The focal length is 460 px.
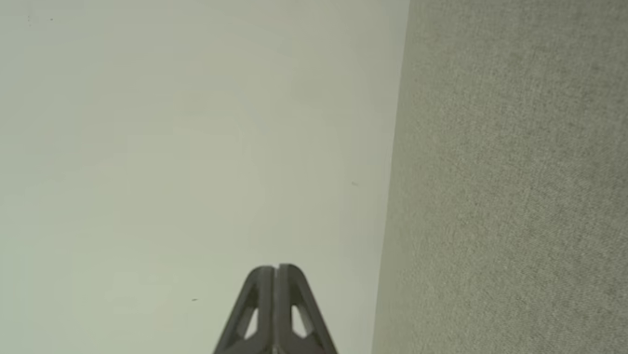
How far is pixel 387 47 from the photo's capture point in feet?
1.88

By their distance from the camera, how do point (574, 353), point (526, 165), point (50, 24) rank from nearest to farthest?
1. point (574, 353)
2. point (526, 165)
3. point (50, 24)

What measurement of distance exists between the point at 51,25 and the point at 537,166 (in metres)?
0.50

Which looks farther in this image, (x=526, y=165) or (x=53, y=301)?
(x=53, y=301)

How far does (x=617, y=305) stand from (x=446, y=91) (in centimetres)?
20.3

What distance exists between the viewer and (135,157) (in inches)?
21.21

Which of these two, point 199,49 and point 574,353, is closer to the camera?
point 574,353

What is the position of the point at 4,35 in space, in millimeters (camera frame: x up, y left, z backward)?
(151, 333, -501)

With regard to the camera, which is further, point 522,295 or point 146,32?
point 146,32

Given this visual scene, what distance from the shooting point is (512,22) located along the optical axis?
25.7 cm

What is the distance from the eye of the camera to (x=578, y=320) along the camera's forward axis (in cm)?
18.7

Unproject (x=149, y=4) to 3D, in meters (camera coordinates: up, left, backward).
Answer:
(0.184, 0.179, -0.524)

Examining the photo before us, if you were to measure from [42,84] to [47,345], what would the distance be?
12.79 inches

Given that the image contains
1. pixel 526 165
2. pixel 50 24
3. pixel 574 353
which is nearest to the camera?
pixel 574 353

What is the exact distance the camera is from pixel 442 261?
1.055ft

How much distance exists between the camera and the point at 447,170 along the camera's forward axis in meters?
0.33

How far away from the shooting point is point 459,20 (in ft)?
1.08

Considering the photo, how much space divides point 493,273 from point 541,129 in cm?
8.0

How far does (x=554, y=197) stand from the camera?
8.26 inches

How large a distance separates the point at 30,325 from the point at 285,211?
36.2 centimetres

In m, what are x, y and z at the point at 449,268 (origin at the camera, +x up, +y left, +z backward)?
(-0.062, -0.092, -0.307)

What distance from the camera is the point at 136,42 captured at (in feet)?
1.72

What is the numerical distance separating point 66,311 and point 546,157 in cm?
56.7
